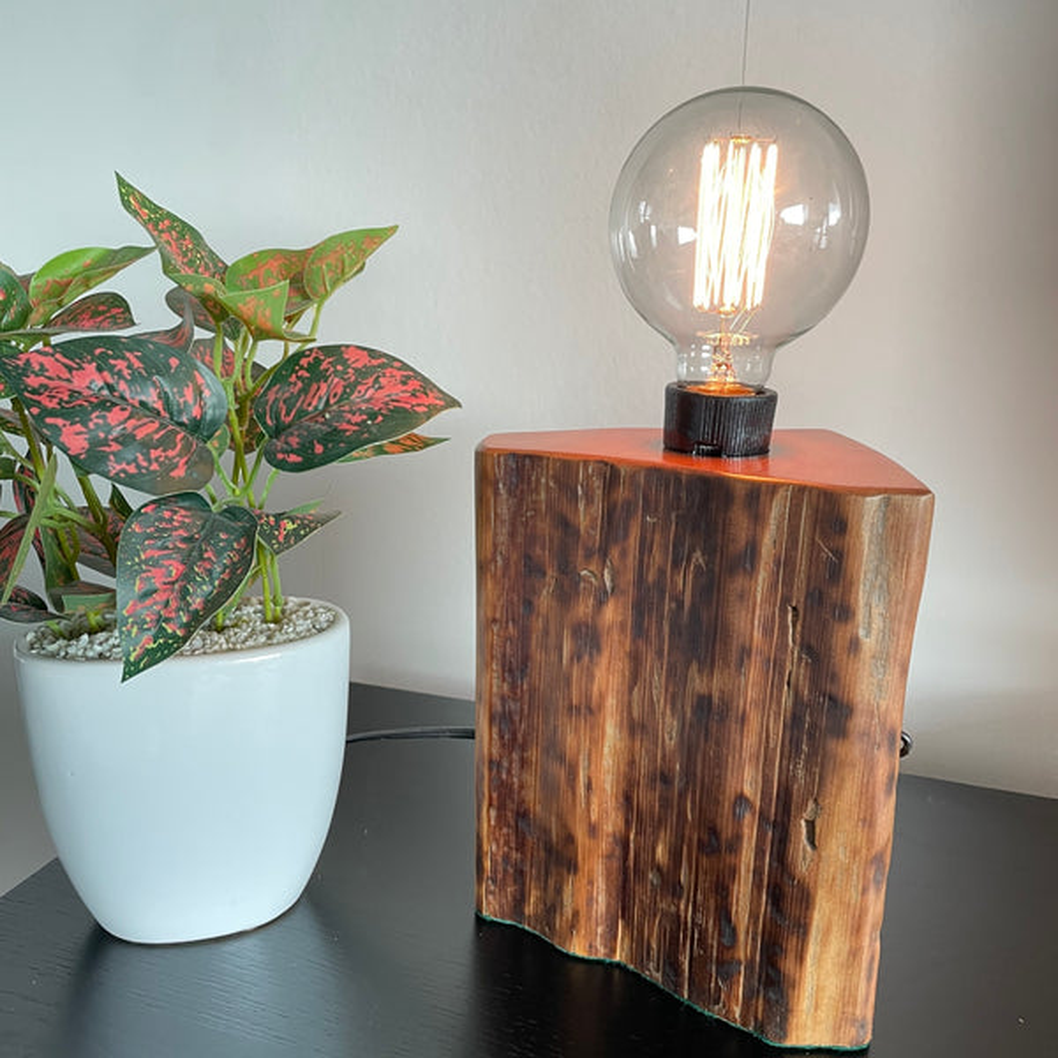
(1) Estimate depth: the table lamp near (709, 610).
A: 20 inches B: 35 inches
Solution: A
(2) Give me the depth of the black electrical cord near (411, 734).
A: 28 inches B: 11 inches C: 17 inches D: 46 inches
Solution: A
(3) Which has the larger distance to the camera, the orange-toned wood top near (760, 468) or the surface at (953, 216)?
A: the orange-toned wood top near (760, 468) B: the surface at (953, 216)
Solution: B
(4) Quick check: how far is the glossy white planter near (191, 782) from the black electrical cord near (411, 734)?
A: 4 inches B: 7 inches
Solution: B
